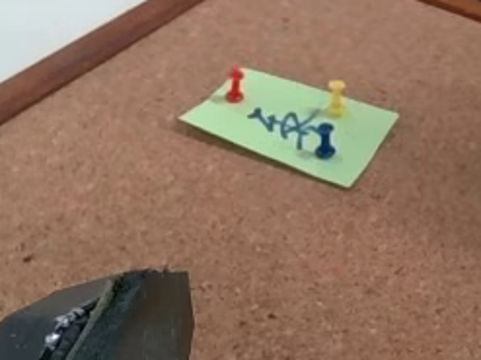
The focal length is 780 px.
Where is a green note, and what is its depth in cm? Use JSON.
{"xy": [273, 123], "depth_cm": 29.4}
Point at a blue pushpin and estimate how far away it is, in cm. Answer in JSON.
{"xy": [326, 148], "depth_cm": 28.3}
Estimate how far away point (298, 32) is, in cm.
35.0
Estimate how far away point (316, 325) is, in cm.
22.5
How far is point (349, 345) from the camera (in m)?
0.221
